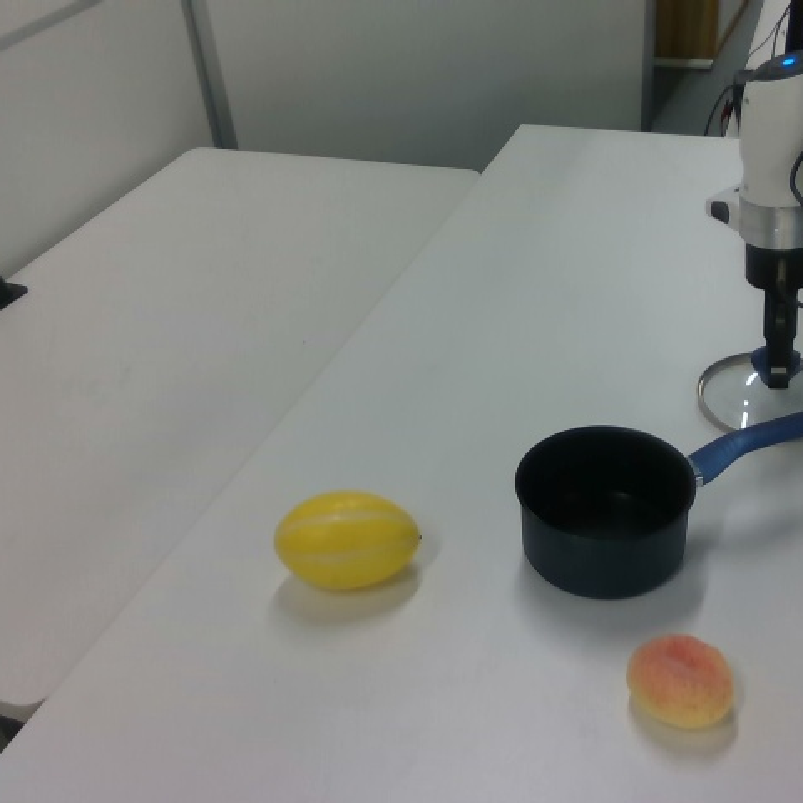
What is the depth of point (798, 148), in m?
0.969
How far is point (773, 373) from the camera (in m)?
1.115
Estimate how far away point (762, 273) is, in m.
1.069
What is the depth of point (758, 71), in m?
0.976
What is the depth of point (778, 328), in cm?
106.2
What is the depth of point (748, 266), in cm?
108.7
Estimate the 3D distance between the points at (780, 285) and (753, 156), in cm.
14.5
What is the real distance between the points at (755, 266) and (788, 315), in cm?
6.3
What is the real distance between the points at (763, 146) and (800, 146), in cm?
3.4
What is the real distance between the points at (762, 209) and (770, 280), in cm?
8.3
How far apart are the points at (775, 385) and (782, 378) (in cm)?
1.1
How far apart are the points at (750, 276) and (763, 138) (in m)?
0.165
